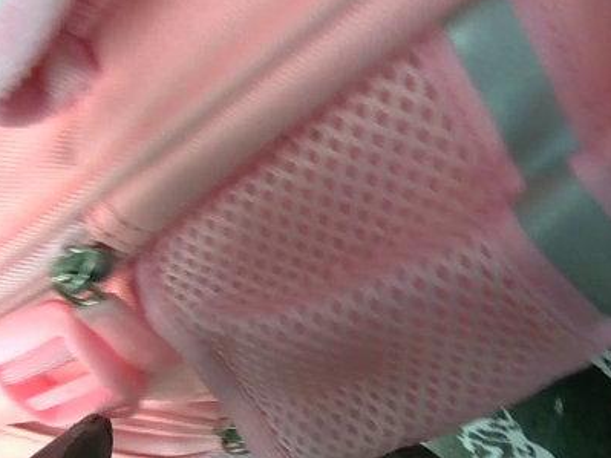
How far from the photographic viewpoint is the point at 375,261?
95 mm

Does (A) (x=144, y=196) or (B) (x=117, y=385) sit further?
(B) (x=117, y=385)

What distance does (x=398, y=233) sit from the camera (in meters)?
0.093

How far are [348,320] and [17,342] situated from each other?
7.5 cm

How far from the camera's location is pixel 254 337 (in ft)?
0.334

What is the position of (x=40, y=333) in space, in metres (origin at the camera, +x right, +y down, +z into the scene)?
(-0.056, 0.022, 0.121)

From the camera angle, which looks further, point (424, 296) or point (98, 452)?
point (98, 452)

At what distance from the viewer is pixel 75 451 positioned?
10.6 cm

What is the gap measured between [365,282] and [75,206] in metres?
0.051

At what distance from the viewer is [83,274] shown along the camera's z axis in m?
0.107

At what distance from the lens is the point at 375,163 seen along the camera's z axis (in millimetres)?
91

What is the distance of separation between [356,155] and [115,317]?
57 mm

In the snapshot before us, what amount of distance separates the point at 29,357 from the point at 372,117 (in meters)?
0.089

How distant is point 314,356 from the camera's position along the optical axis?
100 mm

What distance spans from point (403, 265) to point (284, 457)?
4.5 centimetres

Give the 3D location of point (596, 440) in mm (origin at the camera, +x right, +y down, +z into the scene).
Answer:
(69, 51, 147)

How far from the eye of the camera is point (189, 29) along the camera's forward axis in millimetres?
92

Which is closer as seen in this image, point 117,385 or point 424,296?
point 424,296

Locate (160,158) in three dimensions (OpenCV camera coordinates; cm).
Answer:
(-2.3, -1.1, 9.4)

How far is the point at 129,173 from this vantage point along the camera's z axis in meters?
0.096

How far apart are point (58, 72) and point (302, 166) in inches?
1.70
